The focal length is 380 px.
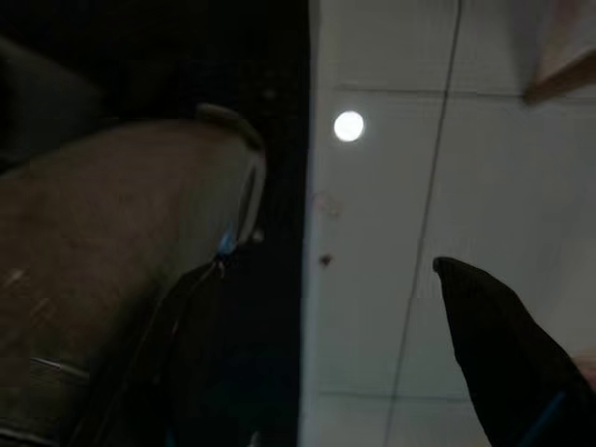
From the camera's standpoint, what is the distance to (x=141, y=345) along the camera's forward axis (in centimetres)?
6.9

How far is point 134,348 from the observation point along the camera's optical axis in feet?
0.228

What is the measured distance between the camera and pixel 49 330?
0.265 ft

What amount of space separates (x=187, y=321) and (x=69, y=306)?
1.13 inches

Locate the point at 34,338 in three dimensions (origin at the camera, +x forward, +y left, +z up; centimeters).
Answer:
(7.9, 5.5, -2.5)

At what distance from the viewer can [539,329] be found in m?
0.075

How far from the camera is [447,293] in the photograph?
0.344ft

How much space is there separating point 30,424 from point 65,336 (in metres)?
0.016

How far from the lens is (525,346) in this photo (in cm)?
7.2

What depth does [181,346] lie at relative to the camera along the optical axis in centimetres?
7.5

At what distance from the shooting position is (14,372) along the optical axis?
0.244 ft

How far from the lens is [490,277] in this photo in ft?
0.295

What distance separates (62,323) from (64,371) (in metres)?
0.010

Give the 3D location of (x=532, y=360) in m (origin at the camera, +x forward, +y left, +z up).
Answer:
(0.070, -0.043, -0.026)

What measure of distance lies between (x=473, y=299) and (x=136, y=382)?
77 mm

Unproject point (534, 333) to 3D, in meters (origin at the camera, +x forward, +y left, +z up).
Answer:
(0.074, -0.047, -0.023)

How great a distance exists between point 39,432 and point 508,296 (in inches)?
3.92
